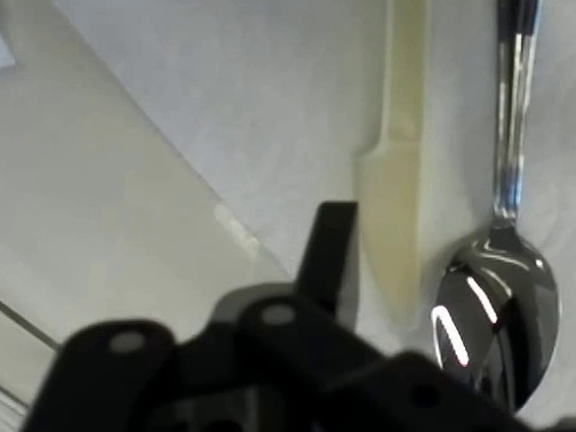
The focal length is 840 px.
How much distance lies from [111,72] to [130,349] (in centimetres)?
12.2

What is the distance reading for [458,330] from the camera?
222 mm

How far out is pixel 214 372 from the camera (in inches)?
4.57

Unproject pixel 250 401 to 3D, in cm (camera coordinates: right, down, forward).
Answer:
(-0.5, 2.5, 11.8)

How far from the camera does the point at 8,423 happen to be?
299 millimetres

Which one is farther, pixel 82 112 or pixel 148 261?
pixel 148 261

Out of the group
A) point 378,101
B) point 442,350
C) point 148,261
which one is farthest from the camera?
point 148,261

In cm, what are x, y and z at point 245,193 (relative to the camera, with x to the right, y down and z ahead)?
(-1.1, -0.6, 23.1)

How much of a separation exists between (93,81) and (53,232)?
0.057 m

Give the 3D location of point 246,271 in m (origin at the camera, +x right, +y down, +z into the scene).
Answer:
(-0.011, 0.016, 0.251)

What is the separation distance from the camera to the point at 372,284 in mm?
239

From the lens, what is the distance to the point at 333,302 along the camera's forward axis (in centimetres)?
12.8

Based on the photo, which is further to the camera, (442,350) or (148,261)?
(148,261)

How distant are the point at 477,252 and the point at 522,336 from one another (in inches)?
1.00

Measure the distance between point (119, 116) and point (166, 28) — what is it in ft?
0.103

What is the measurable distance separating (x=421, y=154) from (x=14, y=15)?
0.346ft

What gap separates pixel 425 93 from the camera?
198mm

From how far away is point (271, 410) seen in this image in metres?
0.118

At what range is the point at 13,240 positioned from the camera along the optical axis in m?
0.265

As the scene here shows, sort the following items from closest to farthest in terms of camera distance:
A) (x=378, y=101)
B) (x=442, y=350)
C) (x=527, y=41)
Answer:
(x=527, y=41), (x=378, y=101), (x=442, y=350)

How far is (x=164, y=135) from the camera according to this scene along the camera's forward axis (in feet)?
0.741

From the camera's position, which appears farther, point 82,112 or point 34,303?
point 34,303
